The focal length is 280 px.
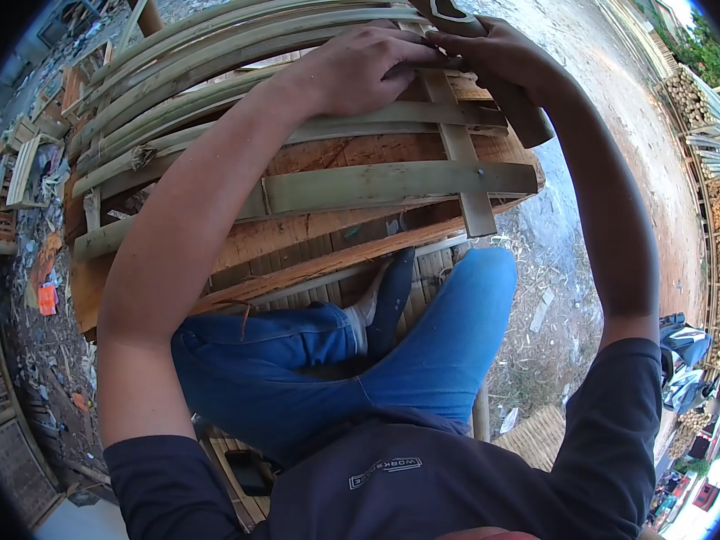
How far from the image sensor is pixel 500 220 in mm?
1311

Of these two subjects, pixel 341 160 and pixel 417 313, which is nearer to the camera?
pixel 341 160

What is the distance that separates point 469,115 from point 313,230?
18.4cm

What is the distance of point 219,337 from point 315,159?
357mm

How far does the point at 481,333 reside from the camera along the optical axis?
471 mm

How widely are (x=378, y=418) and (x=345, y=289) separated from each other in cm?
28.4

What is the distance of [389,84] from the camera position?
0.635 feet

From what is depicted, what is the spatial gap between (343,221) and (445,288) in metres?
0.362

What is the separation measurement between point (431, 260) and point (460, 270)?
0.083 m

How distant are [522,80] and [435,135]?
108 millimetres

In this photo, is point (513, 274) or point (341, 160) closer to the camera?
point (341, 160)

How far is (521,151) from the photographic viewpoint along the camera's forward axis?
0.835ft

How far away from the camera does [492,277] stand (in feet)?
1.677

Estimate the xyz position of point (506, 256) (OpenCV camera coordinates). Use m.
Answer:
(0.318, -0.031, 0.543)

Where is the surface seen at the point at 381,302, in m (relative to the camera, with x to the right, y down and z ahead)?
(0.041, 0.062, 0.522)

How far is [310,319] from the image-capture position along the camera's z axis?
52.4cm

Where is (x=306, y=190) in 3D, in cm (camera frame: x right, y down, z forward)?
(-4.2, -6.2, 20.8)

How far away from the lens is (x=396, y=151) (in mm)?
241

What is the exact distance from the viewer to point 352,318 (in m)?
0.535

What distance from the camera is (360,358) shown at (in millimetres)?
530
